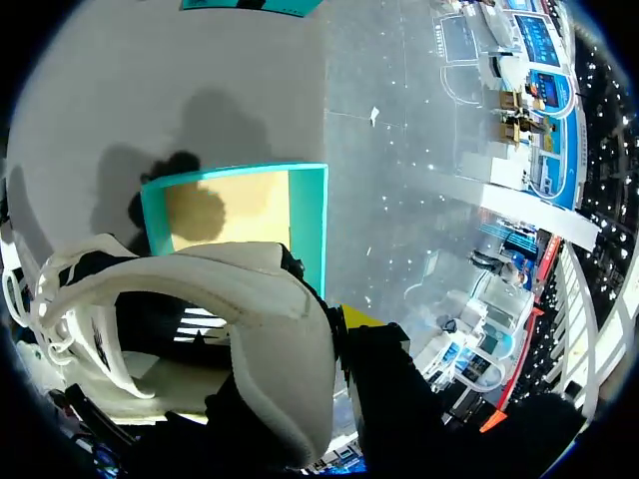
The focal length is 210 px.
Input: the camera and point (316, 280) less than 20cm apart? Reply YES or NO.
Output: NO
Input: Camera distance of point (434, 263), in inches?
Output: Looks like 104.3in.
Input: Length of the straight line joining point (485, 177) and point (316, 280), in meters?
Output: Straight line: 4.122m.
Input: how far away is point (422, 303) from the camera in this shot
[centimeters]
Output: It's roughly 287.7cm from the lens.
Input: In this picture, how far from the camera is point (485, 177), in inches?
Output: The depth is 119.0in.
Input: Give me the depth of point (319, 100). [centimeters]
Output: Around 43.6cm.
